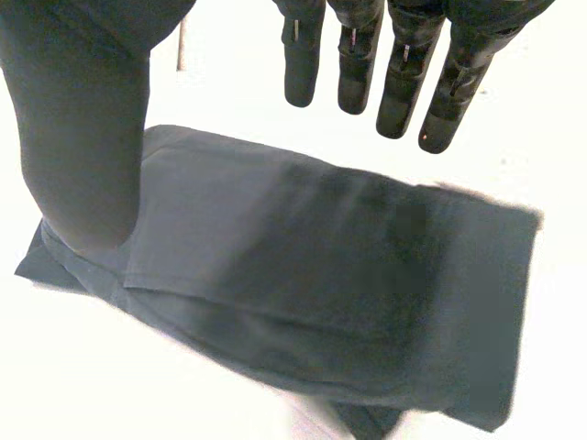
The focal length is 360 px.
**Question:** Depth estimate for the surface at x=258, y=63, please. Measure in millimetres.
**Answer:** 800 millimetres.

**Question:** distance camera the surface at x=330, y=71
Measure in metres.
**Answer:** 0.713 metres.

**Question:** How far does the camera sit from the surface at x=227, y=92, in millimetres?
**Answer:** 855 millimetres.

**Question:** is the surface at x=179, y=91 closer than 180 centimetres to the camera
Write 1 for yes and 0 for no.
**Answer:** 1

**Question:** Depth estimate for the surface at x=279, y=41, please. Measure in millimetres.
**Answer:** 754 millimetres.

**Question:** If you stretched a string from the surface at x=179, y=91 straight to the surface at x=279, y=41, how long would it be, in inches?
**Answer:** 9.5 inches.

